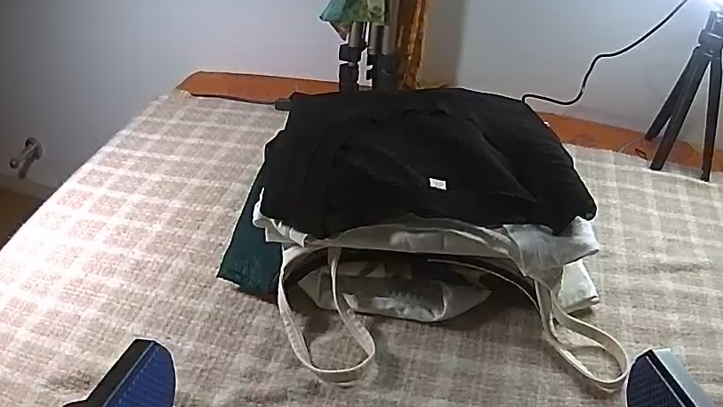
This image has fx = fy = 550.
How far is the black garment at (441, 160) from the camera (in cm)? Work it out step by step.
Actual size ≈ 29.2 cm
Edges: (265, 165), (570, 158)
Size in pixels = √((570 - 265)² + (165 - 158)²) = 305 px
Depth = focal length × actual size / size in pixels = 550 × 29.2 / 305 = 52.7 cm
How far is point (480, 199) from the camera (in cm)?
45.3
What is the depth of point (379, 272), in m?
0.484
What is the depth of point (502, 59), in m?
0.697
